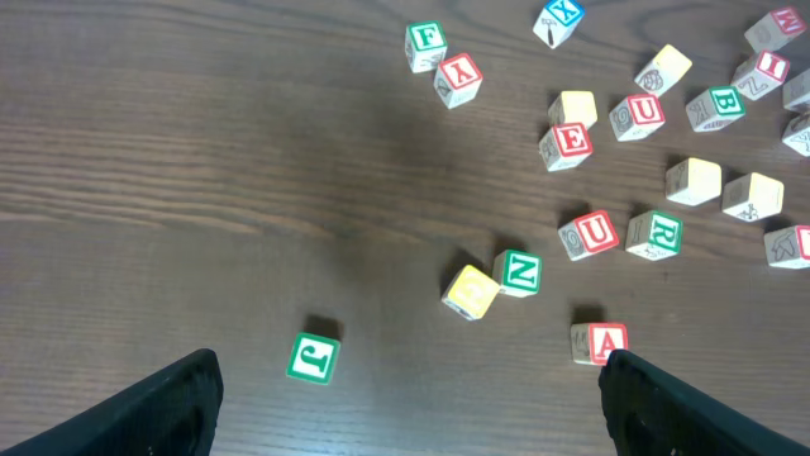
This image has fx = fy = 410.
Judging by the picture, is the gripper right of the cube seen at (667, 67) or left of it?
left

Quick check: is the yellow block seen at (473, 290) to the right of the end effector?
yes

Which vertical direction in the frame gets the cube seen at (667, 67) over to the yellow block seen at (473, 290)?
down

